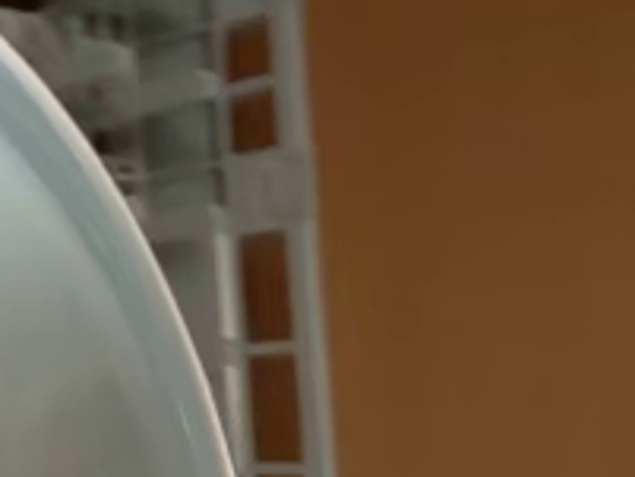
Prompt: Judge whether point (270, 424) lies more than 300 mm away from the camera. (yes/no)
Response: yes

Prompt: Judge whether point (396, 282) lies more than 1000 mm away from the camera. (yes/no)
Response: no

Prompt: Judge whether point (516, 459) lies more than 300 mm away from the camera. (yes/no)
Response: yes

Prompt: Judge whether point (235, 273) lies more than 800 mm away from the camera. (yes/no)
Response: no

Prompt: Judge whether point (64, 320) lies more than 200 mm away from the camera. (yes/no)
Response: no

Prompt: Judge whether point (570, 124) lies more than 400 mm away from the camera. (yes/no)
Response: yes

